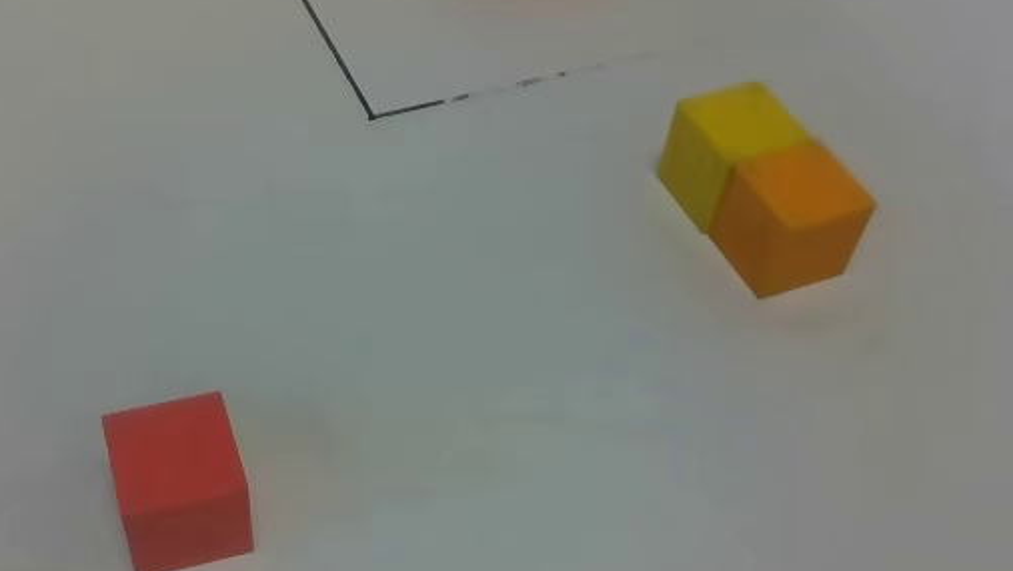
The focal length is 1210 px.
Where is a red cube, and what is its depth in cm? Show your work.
Location: (179, 485)
Edges: (163, 403), (198, 564)
Apparent size = sqrt((198 - 163)^2 + (564 - 403)^2) = 165 px
Physical size ≈ 5.4 cm
Distance = focal length * physical size / apparent size = 1210 * 5.4 / 165 = 39.6 cm
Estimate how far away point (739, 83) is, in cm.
56.7
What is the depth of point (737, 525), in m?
0.423
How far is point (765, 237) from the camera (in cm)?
46.8
